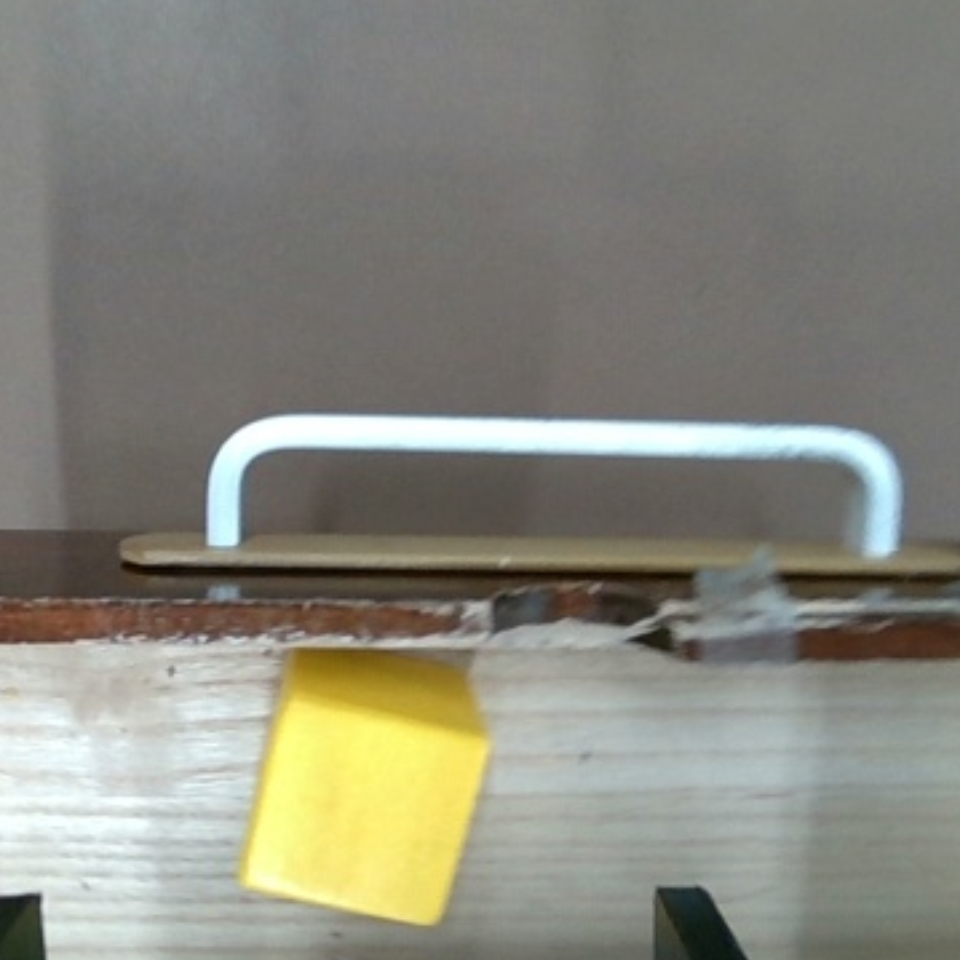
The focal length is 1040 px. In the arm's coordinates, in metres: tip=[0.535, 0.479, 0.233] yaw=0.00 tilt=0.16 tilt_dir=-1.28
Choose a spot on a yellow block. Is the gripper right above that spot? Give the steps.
Yellow block: pixel (378, 742)
Going straight down, the gripper lands at: (351, 717)
Offset right in the picture ≈ 0.006 m
Offset up in the picture ≈ -0.006 m
Picture right, in the arm's axes = (cos(yaw), sin(yaw)) = (cos(0.00), sin(0.00)) = (1.000, 0.000)
Picture up, in the arm's axes = (-sin(yaw), cos(yaw)) = (0.000, 1.000)
Move = offset right · picture right + offset up · picture up = 0.006 · (1.000, 0.000) + (-0.006) · (0.000, 1.000) = (0.006, -0.006) m
Goal = tip + move = (0.535, 0.479) + (0.006, -0.006) = (0.541, 0.473) m
Distance to move = √(0.006² + (-0.006)²) = 0.008 m
Lined up (within 0.02 m)? 0.008 < 0.02, so yes
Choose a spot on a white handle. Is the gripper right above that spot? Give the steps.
White handle: pixel (397, 434)
Going straight down, the gripper lands at: (351, 717)
Offset right in the picture ≈ 0.012 m
Offset up in the picture ≈ 0.058 m
Picture right, in the arm's axes = (cos(yaw), sin(yaw)) = (cos(0.00), sin(0.00)) = (1.000, 0.000)
Picture up, in the arm's axes = (-sin(yaw), cos(yaw)) = (0.000, 1.000)
Move = offset right · picture right + offset up · picture up = 0.012 · (1.000, 0.000) + 0.058 · (0.000, 1.000) = (0.012, 0.058) m
Goal = tip + move = (0.535, 0.479) + (0.012, 0.058) = (0.547, 0.537) m
Distance to move = √(0.012² + 0.058²) = 0.059 m
Lined up (within 0.02 m)? 0.059 ≥ 0.02, so no
